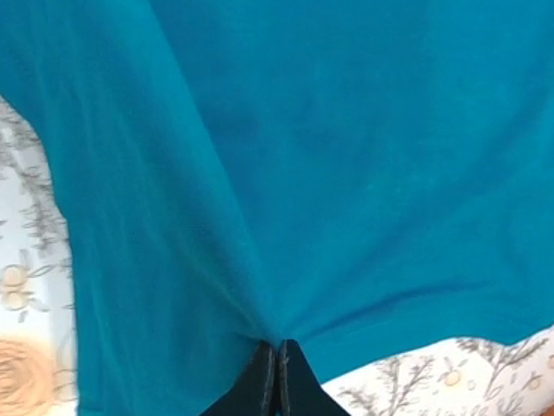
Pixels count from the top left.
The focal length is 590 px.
- i need the depth for the surface at (x=310, y=386)
(Unit: cm)
- Approx. 10.6 centimetres.
- I need the actual distance from the surface at (x=33, y=278) to the surface at (x=249, y=95), not the on-screen one. (Unit: cm)
- Approx. 11.2 centimetres.
- Roughly how far is the surface at (x=310, y=386) from the surface at (x=365, y=253) in the actual scene, in cm?
- Approx. 16.4 centimetres.
- Guess how far the surface at (x=529, y=364) is from the lens. (Unit: cm)
- Approx. 31.4 centimetres.
- Tell me the distance from the viewpoint to the surface at (x=237, y=141). (Unit: cm)
- Approx. 23.7 centimetres.
